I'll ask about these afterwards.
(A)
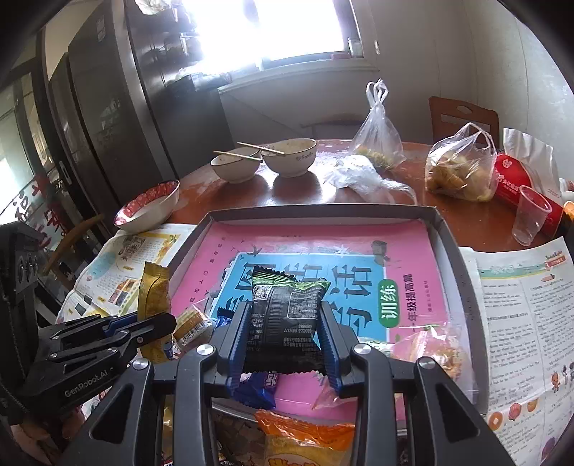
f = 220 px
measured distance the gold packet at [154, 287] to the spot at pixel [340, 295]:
16.0 cm
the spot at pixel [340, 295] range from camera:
19.5 cm
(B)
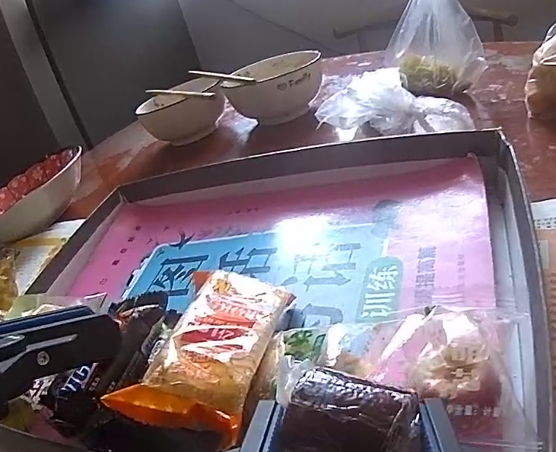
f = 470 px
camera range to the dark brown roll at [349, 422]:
10.2 cm
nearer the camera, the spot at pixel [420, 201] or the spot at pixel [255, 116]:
the spot at pixel [420, 201]
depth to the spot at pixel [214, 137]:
54.3 cm
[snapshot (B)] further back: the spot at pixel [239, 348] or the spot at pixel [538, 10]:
the spot at pixel [538, 10]
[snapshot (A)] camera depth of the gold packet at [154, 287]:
14.7 cm
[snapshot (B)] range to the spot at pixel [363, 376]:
14.6 cm
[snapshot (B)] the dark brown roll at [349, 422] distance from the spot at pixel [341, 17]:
131.8 cm
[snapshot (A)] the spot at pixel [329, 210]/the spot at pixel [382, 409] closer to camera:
the spot at pixel [382, 409]
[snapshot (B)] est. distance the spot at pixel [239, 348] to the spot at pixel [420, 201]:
15.7 cm
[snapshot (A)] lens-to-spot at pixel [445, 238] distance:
18.8 cm
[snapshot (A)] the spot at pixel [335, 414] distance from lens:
12.0 cm
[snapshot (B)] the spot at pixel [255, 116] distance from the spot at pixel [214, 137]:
6.5 cm
